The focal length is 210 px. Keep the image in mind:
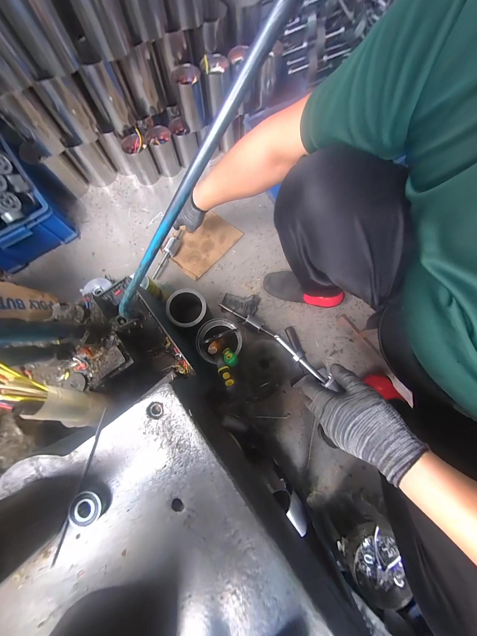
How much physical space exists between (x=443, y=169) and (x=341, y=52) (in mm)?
982

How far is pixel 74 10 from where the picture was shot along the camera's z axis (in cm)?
57.1

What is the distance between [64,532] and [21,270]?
916 mm

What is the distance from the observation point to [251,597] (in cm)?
21.5

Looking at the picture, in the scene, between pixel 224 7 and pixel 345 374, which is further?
pixel 224 7

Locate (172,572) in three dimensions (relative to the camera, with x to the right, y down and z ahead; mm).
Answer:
(-69, 266, 220)

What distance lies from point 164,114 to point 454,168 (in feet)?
3.117

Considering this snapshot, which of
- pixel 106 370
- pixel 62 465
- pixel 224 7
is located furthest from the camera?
pixel 224 7

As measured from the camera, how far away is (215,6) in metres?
0.642

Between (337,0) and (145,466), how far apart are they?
1244mm

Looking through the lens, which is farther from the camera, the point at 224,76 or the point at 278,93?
the point at 278,93

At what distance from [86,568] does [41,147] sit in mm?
1110

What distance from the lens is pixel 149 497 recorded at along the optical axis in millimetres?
238

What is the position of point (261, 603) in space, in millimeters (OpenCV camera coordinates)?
(24, 291, 215)

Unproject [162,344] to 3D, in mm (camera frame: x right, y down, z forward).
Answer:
(-167, 59, 462)

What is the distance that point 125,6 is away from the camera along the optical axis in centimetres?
62.5

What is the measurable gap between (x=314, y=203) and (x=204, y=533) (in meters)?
0.412

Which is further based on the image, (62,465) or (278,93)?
(278,93)

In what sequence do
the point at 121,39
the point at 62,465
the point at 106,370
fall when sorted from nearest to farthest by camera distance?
the point at 62,465
the point at 106,370
the point at 121,39

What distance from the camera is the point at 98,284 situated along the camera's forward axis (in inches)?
24.12

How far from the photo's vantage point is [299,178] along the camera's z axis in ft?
0.936

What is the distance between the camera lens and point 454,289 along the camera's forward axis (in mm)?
227

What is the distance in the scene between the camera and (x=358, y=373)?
0.686 metres
